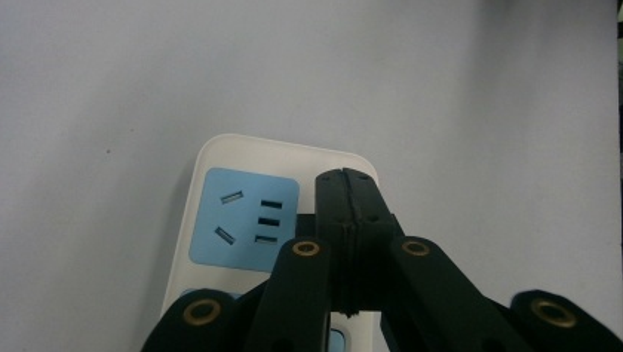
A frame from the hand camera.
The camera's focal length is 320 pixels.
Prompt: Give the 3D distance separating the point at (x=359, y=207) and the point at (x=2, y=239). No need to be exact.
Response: I'd say 144 mm.

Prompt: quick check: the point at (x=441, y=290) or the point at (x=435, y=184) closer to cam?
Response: Looks like the point at (x=441, y=290).

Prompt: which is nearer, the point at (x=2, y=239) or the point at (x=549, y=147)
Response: Going with the point at (x=2, y=239).

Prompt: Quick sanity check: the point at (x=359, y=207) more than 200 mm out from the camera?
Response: no

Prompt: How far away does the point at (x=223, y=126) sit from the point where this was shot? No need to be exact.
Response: Its depth is about 155 mm.

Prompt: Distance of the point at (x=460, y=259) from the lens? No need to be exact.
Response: 154 mm from the camera.

